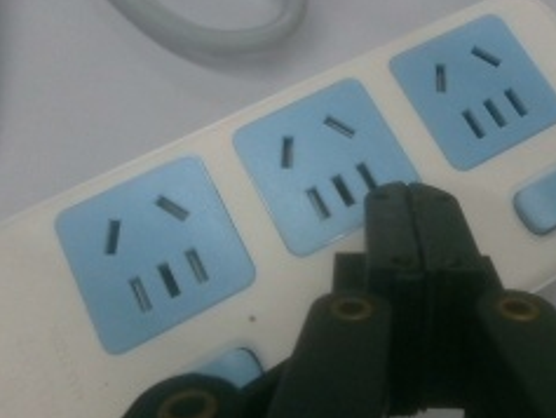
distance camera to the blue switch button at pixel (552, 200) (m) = 0.108
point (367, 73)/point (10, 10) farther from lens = point (10, 10)
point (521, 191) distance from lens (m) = 0.109
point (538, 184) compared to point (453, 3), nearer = point (538, 184)
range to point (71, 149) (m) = 0.157
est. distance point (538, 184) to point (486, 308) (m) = 0.056
